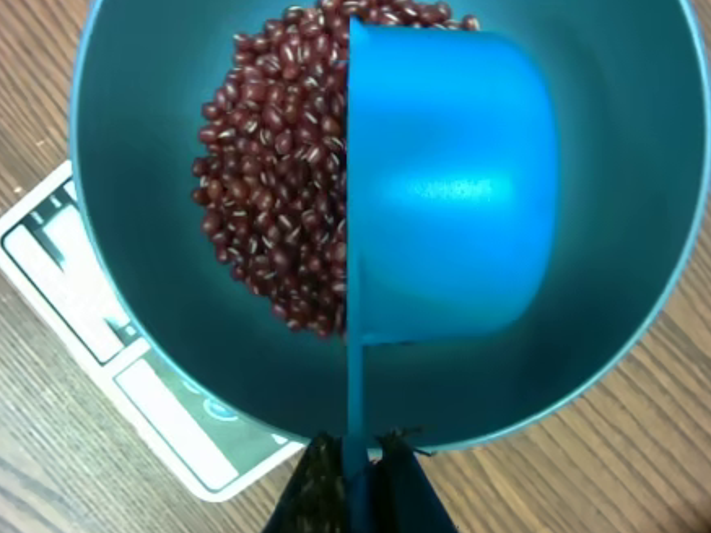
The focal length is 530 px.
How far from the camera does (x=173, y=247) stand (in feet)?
0.56

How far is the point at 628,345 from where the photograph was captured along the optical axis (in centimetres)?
13.9

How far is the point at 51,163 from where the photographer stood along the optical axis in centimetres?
23.7

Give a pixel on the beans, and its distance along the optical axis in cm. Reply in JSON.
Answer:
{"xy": [272, 176], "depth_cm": 18.3}

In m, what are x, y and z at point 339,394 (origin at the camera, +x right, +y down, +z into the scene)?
(-0.005, 0.040, 0.167)

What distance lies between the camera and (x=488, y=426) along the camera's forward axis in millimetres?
145

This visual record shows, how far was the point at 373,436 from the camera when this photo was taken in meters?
0.15

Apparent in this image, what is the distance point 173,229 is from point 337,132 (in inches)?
2.49

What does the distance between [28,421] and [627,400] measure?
0.923 feet

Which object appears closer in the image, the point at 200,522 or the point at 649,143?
the point at 649,143

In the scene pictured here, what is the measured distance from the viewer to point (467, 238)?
0.389 ft

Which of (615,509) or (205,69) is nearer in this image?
(205,69)

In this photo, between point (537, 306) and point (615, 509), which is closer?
point (537, 306)

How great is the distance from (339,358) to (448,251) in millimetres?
83

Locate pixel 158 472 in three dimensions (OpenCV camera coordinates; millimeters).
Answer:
(-91, 96, 247)

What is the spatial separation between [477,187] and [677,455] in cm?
21.8

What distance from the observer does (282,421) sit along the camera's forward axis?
0.14 metres

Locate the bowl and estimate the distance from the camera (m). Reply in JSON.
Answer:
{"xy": [623, 226], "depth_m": 0.162}

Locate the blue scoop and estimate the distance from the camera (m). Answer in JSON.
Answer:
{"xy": [453, 187], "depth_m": 0.116}

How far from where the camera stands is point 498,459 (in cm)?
24.9
